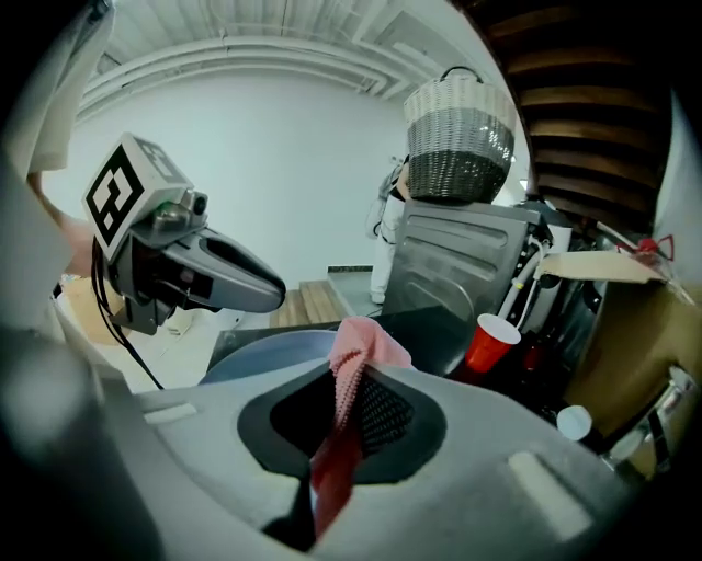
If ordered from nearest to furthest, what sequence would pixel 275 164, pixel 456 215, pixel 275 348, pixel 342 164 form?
pixel 275 348
pixel 456 215
pixel 275 164
pixel 342 164

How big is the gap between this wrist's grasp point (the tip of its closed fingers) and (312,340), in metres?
0.124

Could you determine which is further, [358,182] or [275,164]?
[358,182]

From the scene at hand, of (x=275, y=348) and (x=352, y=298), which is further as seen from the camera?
(x=352, y=298)

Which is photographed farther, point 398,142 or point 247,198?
point 398,142

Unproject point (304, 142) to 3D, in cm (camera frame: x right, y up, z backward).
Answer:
(-43.7, 135.9, -138.9)

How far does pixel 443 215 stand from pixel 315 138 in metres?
1.640

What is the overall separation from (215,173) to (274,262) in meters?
1.116

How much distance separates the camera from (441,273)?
53.8cm

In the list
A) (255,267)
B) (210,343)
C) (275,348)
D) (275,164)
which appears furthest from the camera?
(275,164)

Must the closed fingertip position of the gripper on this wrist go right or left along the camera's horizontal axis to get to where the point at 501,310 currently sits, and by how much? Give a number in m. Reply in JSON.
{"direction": "right", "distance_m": 0.428}

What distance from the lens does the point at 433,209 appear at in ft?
1.784

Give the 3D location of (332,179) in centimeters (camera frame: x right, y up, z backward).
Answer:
(-15.9, 105.8, -163.9)

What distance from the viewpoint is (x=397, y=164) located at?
179.3 cm

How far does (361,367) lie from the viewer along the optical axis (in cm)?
8.6

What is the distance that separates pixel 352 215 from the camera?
187.7cm

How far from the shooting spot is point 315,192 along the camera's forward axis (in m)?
1.635

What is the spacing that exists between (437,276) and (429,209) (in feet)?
0.824

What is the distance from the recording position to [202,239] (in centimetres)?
12.3

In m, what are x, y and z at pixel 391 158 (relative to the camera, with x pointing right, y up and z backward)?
(0.523, 1.440, -1.733)

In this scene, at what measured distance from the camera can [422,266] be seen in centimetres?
61.8

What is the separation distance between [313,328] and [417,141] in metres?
0.649

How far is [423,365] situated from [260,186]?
73.29 inches

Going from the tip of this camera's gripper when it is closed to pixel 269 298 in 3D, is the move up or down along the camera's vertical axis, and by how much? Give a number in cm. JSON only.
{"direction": "up", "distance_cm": 3.5}

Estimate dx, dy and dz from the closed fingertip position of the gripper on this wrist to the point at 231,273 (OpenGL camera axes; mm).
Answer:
(-84, 56, -9)

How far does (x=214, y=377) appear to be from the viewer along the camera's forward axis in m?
0.133

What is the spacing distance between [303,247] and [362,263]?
790 mm
